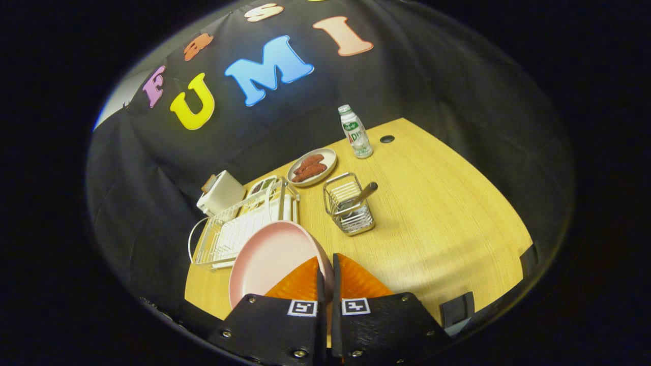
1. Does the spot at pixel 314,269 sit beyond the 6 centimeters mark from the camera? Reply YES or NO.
YES
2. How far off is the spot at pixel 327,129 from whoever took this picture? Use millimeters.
664 millimeters
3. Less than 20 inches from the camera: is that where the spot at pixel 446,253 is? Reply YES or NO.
YES
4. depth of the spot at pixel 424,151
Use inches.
15.9 inches
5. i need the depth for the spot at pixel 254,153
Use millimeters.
720 millimeters
